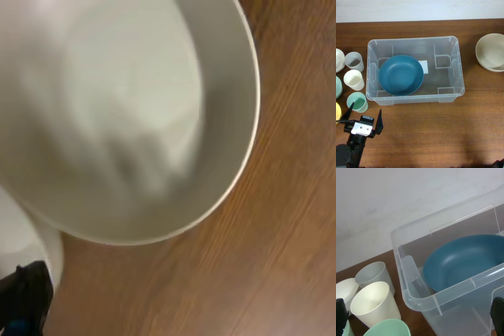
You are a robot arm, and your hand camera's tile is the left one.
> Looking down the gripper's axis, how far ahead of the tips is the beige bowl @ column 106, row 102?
around 16.5cm
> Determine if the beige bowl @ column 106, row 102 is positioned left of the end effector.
yep
